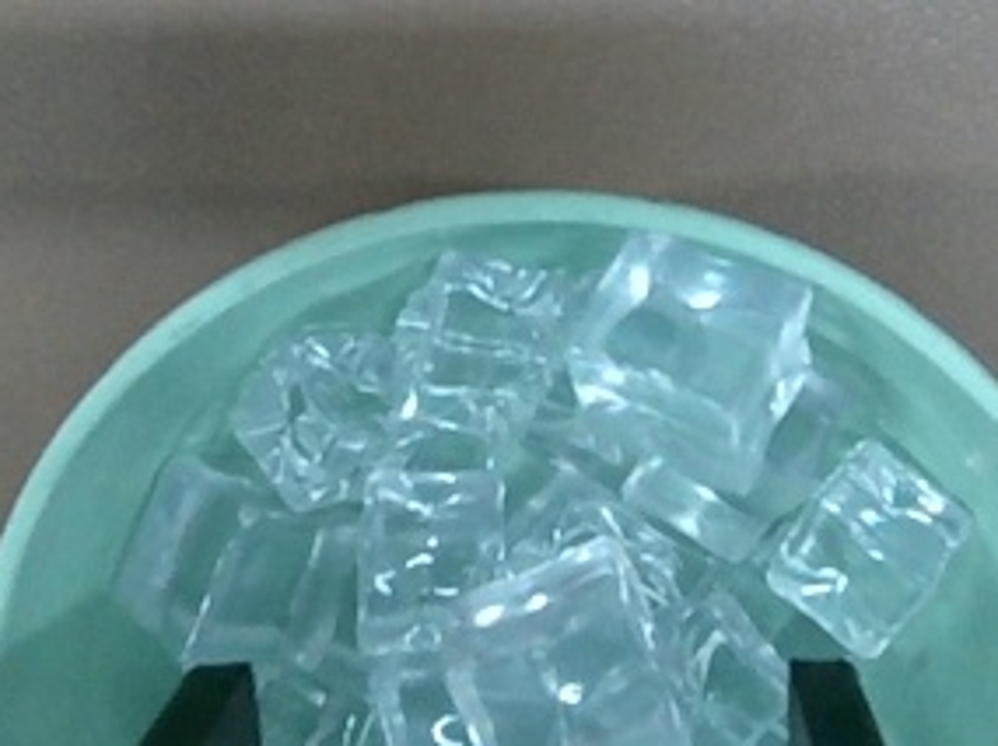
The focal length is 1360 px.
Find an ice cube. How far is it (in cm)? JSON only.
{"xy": [309, 408], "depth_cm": 17.8}
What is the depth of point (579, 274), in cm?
17.2
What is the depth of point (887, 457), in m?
0.176
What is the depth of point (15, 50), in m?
0.196
